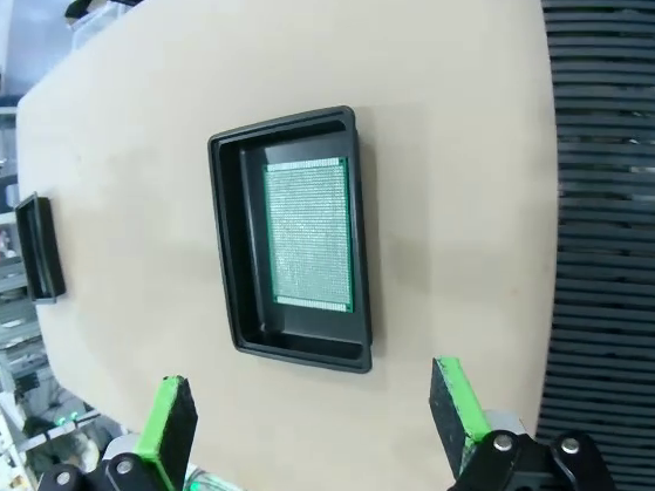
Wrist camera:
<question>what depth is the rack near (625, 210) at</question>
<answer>Approximately 20.1 centimetres.</answer>
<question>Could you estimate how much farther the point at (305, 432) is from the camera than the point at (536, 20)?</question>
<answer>Approximately 15.6 centimetres.</answer>
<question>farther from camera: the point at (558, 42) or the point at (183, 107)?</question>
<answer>The point at (183, 107).</answer>
